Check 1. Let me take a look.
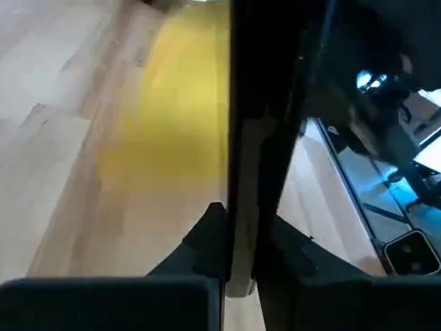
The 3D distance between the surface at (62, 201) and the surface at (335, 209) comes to 29.0cm.
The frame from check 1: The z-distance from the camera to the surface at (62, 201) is 19.5cm.
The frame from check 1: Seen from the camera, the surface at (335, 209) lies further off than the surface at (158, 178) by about 10.3cm.
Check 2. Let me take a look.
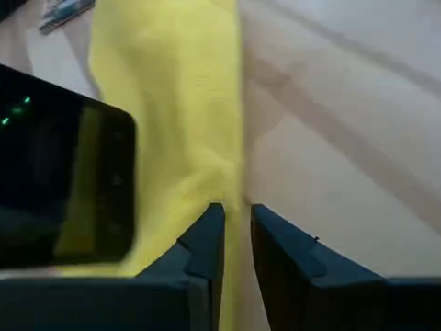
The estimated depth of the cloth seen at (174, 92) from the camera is 16.5cm.
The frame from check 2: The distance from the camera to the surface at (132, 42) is 19.5cm.
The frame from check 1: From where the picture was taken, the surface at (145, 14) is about 47.6cm away.
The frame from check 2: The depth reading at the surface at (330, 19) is 17.2cm.
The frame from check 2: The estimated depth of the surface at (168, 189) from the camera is 14.0cm.
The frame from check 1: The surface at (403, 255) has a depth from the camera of 30.6cm.
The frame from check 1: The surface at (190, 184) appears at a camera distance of 26.6cm.
